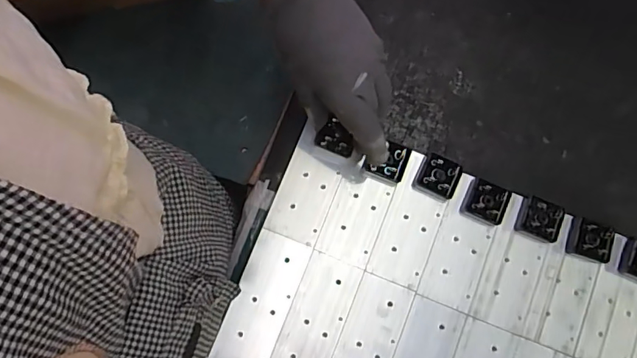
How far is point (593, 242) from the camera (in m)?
0.423
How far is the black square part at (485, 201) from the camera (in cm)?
43.4
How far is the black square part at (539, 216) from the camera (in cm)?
43.5
